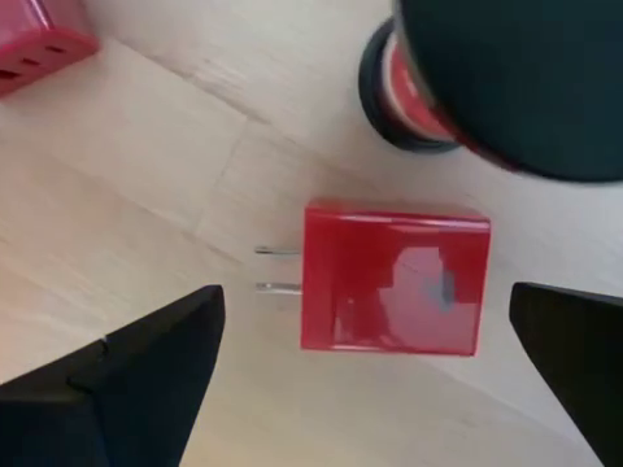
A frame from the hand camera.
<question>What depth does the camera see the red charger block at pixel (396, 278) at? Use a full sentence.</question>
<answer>Looking through the camera, the red charger block at pixel (396, 278) is about 0.126 metres away.</answer>
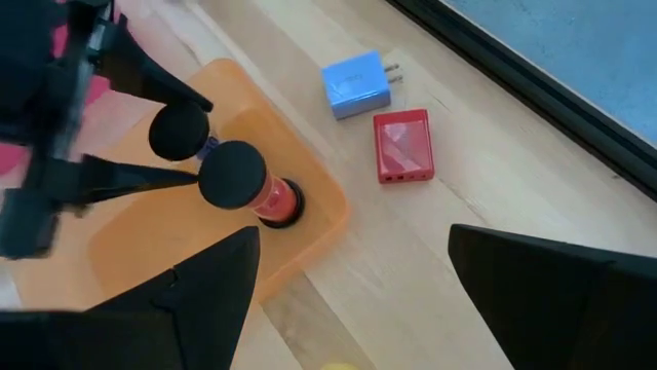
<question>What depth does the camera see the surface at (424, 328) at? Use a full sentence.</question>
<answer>Looking through the camera, the surface at (424, 328) is about 0.257 metres away.</answer>
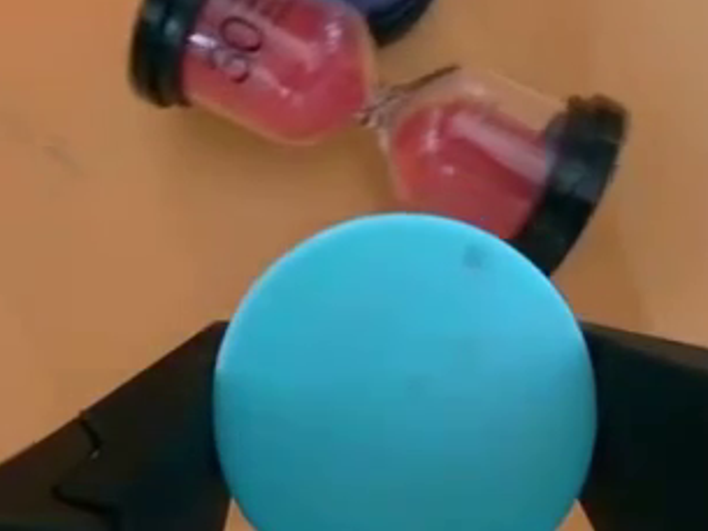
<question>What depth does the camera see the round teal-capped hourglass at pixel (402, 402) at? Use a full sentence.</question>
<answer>Looking through the camera, the round teal-capped hourglass at pixel (402, 402) is about 0.085 metres away.</answer>
